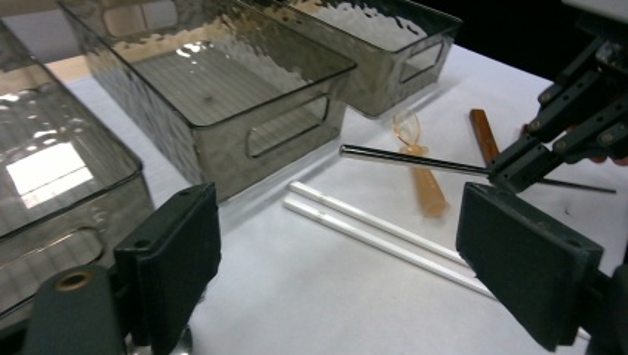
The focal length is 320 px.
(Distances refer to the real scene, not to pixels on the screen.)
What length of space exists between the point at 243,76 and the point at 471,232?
0.348m

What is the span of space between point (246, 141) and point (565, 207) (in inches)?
11.18

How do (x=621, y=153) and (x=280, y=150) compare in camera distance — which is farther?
(x=280, y=150)

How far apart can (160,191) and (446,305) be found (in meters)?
0.224

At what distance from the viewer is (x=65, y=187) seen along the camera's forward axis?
24.3 cm

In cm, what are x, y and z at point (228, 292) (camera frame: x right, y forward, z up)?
(-5.4, 20.3, -7.2)

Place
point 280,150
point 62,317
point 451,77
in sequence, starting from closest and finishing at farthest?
point 62,317 < point 280,150 < point 451,77

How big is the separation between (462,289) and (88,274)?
0.733 feet

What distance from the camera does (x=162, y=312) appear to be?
65 millimetres

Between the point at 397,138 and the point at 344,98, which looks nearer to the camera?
the point at 344,98

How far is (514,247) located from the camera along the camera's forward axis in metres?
0.075

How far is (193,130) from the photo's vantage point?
0.197 m

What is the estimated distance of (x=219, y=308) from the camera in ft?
0.640

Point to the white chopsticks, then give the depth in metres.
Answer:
(366, 235), 0.238 metres

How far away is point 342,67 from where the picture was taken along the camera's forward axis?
0.922ft

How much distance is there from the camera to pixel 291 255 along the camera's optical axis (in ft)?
0.741

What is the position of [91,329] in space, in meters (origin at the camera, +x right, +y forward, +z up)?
(-0.034, 0.049, -0.023)

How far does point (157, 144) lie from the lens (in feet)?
0.912
